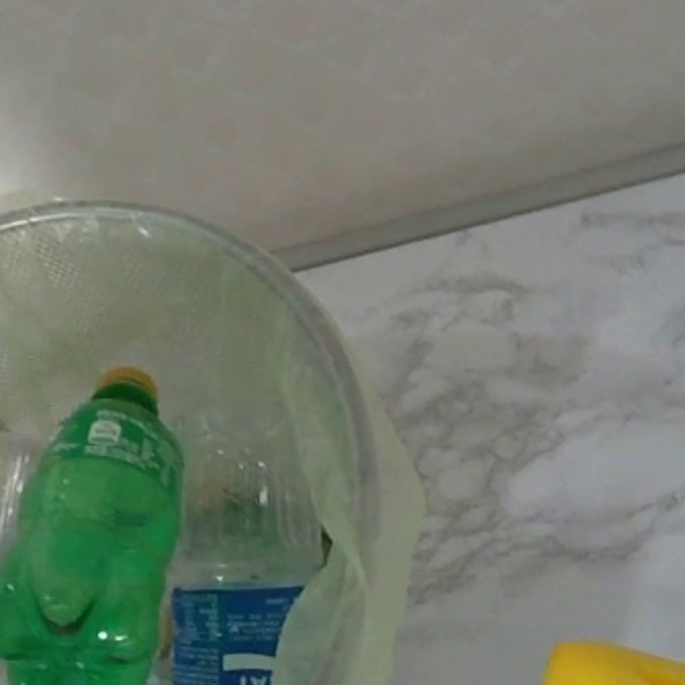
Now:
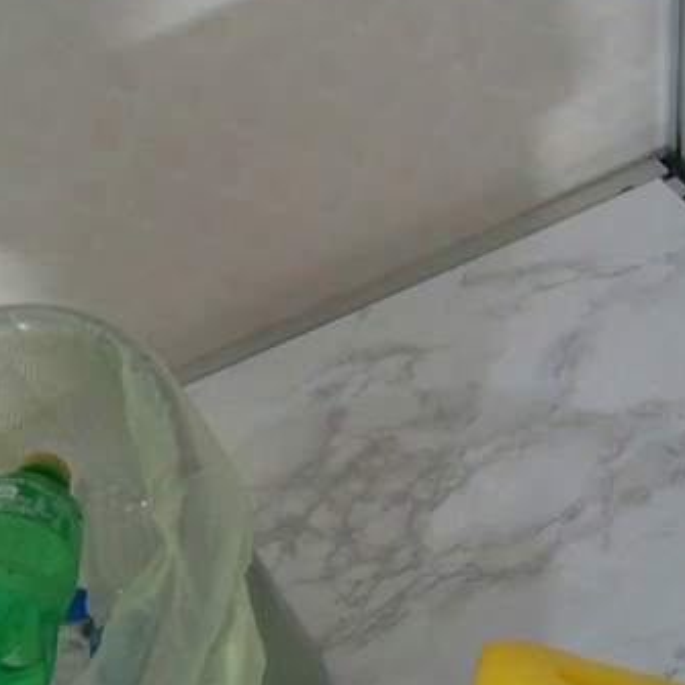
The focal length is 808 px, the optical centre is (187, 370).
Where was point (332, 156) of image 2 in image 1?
[475, 53]
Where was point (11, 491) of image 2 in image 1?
[113, 430]
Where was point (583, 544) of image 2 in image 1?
[678, 538]
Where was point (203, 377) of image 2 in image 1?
hidden
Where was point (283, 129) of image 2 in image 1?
[430, 13]
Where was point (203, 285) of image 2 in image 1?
[292, 176]
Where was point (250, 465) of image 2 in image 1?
hidden
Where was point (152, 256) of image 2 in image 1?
[245, 137]
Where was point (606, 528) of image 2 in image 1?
out of view
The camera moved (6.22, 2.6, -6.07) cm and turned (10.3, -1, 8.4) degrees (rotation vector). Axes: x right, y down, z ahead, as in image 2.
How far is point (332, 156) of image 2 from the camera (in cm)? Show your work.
Same point in image 1: (475, 53)
Lens distortion: small
Corrected for the turn = (475, 53) rotated by (-10.3, 1, -8.4) degrees = (438, 173)
Shift in x = 438 - 332 = 106 px
Pixels from centre = 438 - 187 = 251 px
Depth = (focal length * move right - pixels from centre * move ahead) / shift = (808 * 6.22 - 251 * (-6.07)) / 106 = (5025.76 - (-1523.57)) / 106 = 6549.33 / 106 = 61.8 cm
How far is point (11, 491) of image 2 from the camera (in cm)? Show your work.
Same point in image 1: (113, 430)
Lens distortion: small
Corrected for the turn = (113, 430) rotated by (-10.3, 1, -8.4) degrees = (146, 589)
Shift in x = 146 - 11 = 135 px
Pixels from centre = 146 - 187 = -41 px
Depth = (focal length * move right - pixels from centre * move ahead) / shift = (808 * 6.22 - (-41) * (-6.07)) / 135 = (5025.76 - 248.87) / 135 = 4776.89 / 135 = 35.4 cm
